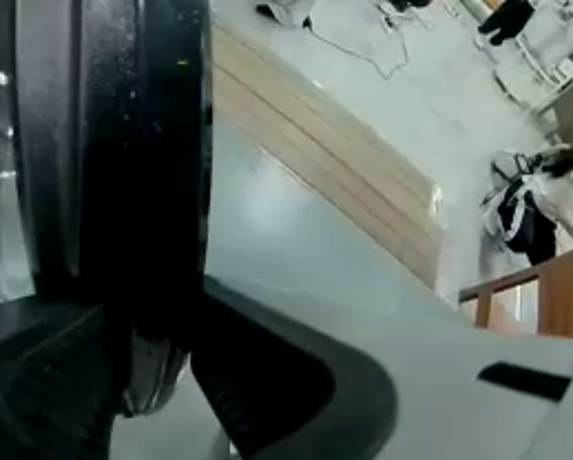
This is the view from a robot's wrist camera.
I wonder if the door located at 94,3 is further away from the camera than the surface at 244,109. nope
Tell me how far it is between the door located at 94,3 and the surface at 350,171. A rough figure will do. 126 cm
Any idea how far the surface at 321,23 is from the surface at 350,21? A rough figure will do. 34 cm
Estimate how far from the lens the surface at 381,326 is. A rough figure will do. 95 cm
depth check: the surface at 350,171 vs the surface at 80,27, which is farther the surface at 350,171
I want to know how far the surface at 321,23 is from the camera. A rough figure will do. 188 cm
